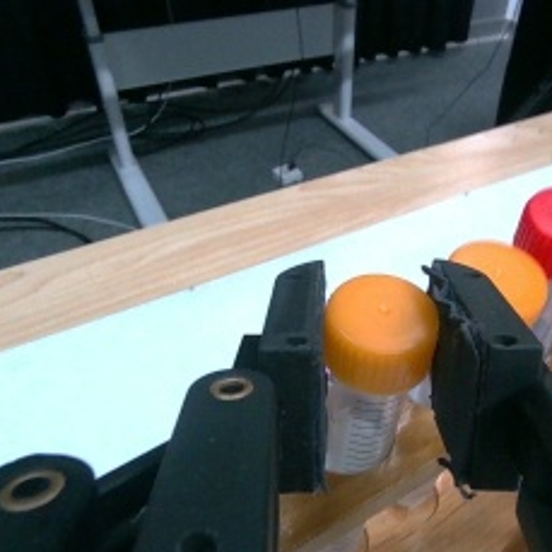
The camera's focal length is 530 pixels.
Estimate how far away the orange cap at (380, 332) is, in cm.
9.9
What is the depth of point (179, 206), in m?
1.481
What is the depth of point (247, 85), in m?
2.128
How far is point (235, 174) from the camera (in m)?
1.611
